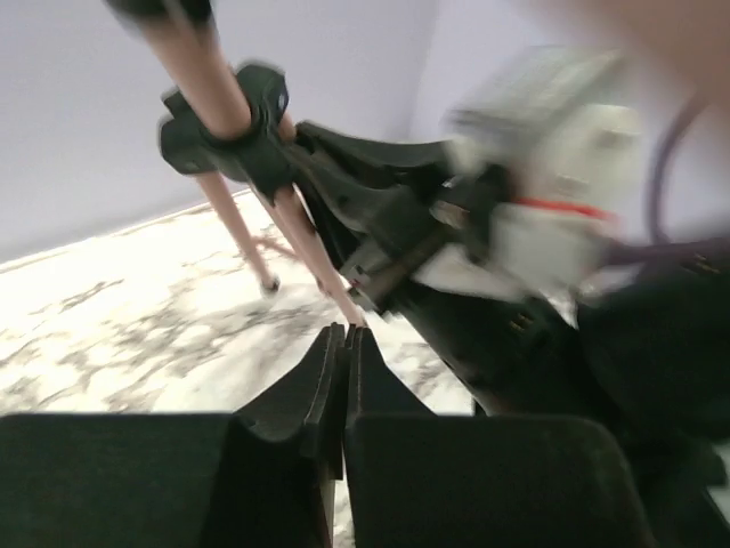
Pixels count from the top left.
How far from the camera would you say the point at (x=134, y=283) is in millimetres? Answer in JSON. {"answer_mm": 514}
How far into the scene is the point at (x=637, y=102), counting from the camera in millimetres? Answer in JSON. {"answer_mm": 550}
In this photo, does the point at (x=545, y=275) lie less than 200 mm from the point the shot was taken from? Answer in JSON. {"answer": true}
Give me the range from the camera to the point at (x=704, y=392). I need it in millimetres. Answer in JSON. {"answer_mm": 146}
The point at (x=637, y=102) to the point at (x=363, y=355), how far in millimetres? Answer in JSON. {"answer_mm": 601}
